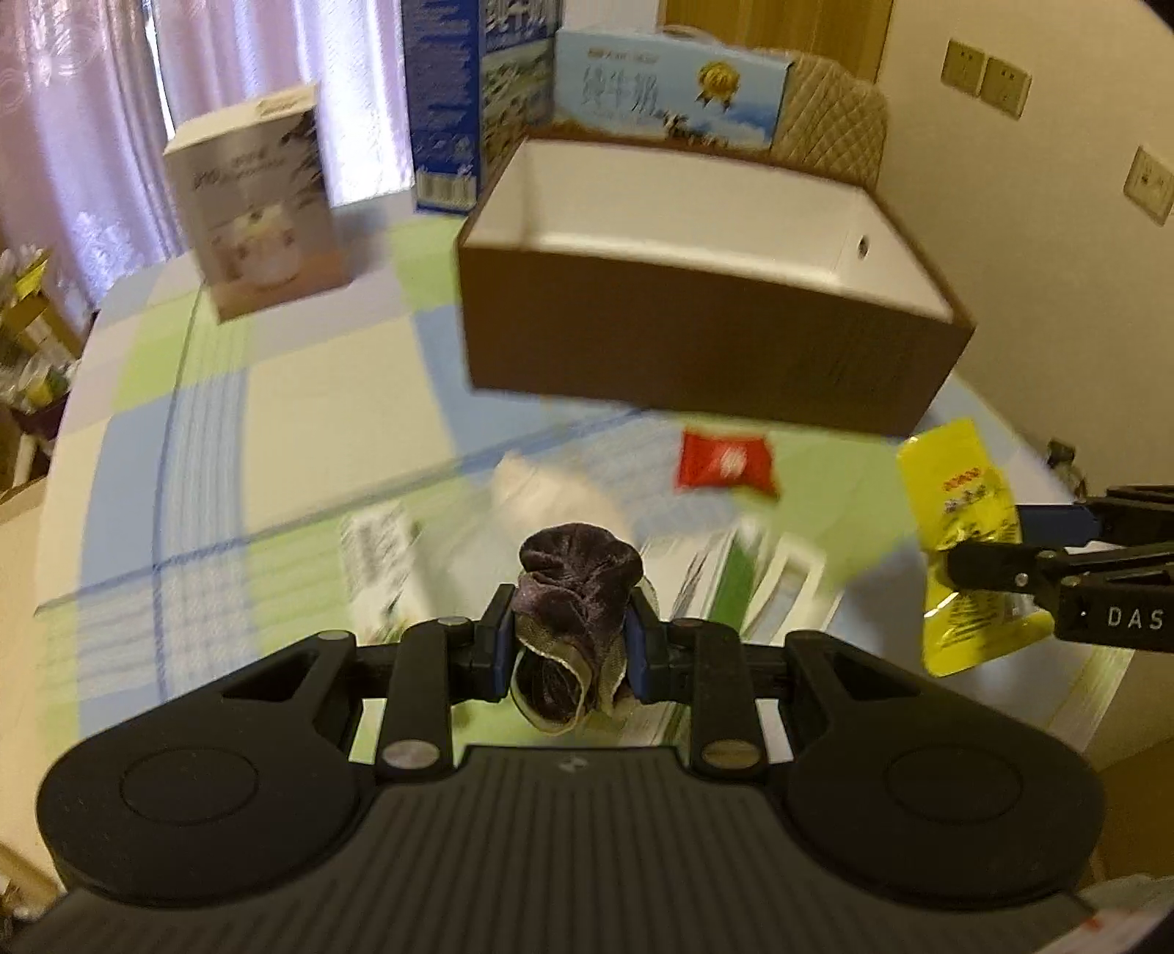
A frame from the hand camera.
Input: Which is smaller in the real world: the open brown box at x=704, y=360 or the red packet?
[A] the open brown box
[B] the red packet
Output: B
Input: camera frame: the location of the dark velvet scrunchie at x=577, y=579 relative to the open brown box at x=704, y=360, as left/right, up/down, forward/back distances?
[A] left 3 in, then up 4 in, then back 8 in
[B] right 3 in, then up 4 in, then back 8 in
[C] left 3 in, then down 4 in, then back 8 in
[D] right 3 in, then down 4 in, then back 8 in
Output: C
Input: Tell me whether the dark velvet scrunchie has to head closer to the camera or farther from the camera to reach the red packet.
[A] closer
[B] farther
Output: B
